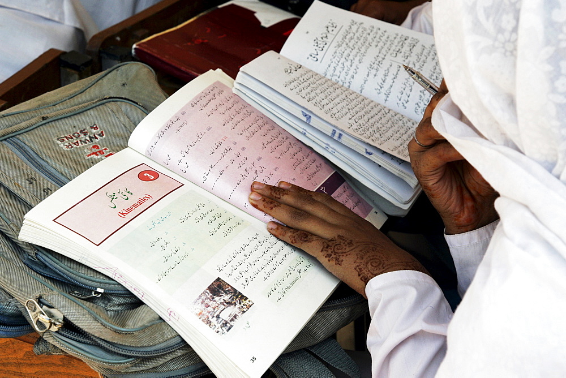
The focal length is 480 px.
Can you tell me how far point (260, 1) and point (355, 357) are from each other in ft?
3.47

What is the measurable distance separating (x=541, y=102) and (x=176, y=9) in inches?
42.0

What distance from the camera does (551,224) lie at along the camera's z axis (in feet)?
1.34

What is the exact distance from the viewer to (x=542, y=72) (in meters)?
0.39

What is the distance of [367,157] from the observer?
77 cm

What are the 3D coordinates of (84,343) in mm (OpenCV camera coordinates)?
(-235, 183, 564)

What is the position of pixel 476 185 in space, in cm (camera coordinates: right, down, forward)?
(28, -1, 70)

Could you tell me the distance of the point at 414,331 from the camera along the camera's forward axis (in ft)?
1.90

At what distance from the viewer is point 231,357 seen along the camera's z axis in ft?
1.75

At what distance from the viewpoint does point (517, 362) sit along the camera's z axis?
41 centimetres

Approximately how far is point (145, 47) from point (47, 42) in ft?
0.96

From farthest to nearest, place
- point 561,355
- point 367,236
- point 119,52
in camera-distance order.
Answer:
point 119,52 > point 367,236 > point 561,355

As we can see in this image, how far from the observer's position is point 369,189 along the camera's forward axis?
0.82m

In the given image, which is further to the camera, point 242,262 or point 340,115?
point 340,115

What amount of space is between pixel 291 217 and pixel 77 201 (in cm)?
30

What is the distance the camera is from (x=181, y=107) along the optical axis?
0.79 metres

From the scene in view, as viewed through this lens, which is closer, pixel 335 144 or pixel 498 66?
pixel 498 66

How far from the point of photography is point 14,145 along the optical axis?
708 mm

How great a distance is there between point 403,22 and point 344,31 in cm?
33

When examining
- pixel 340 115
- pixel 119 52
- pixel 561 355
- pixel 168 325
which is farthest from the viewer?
pixel 119 52

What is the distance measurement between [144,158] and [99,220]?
6.0 inches

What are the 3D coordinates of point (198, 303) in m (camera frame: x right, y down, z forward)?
(-0.10, 0.14, 0.57)

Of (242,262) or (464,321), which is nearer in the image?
(464,321)
